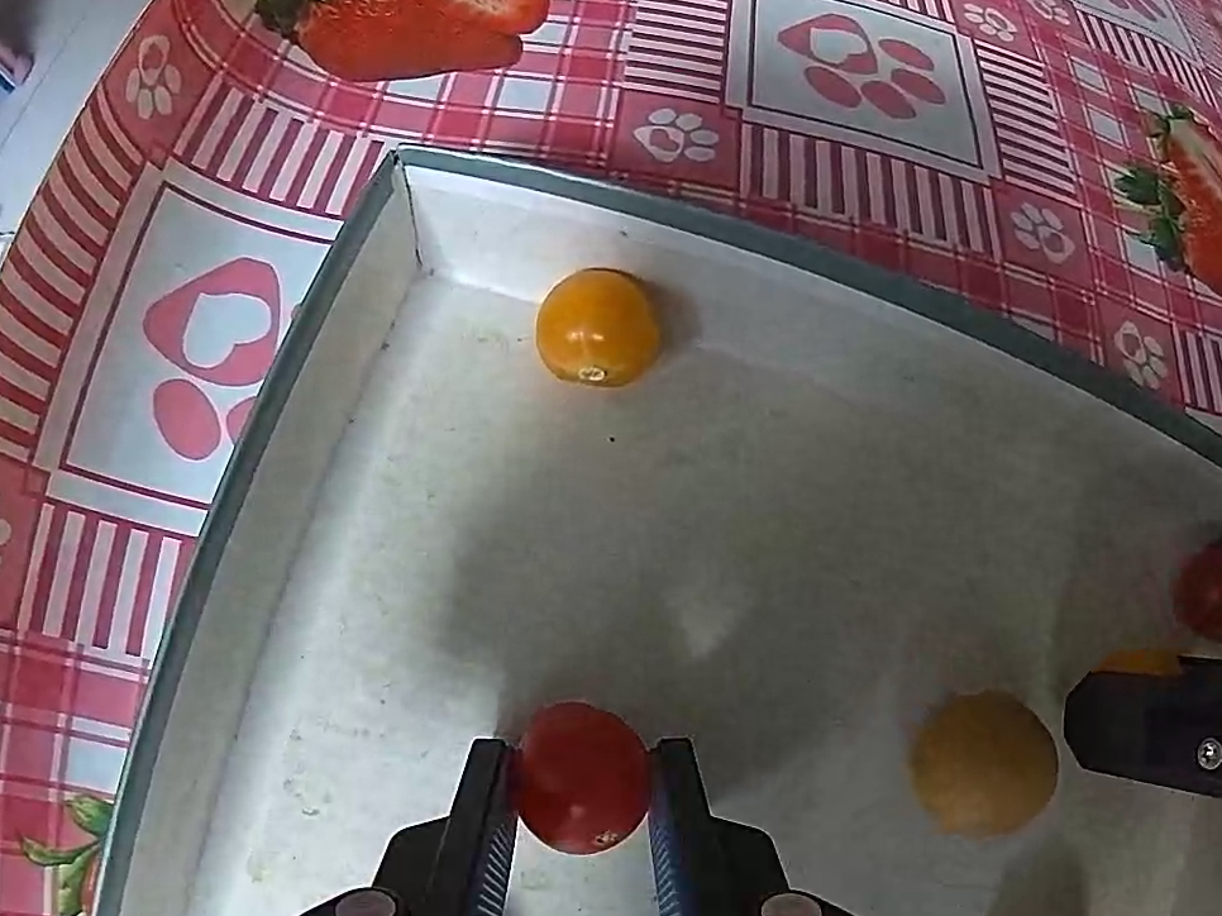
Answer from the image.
Q: Moving the white tray at <863, 500> horizontally to reach the orange fruit at <595, 323>: right or left?
A: left
Q: I need the orange fruit at <595, 323> at the pale fruit at <982, 757>. Do I move it left or right in the picture?
A: right
Q: The orange fruit at <595, 323> is the goal: which vertical direction on screen gets the pale fruit at <982, 757> there?
A: up
Q: With fingers that open to 0.01m, is the orange fruit at <595, 323> narrow enough for the gripper to close around it? Yes or no?
A: No.
Q: In the image, does the white tray at <863, 500> appear up or down from the pale fruit at <982, 757>?
A: up
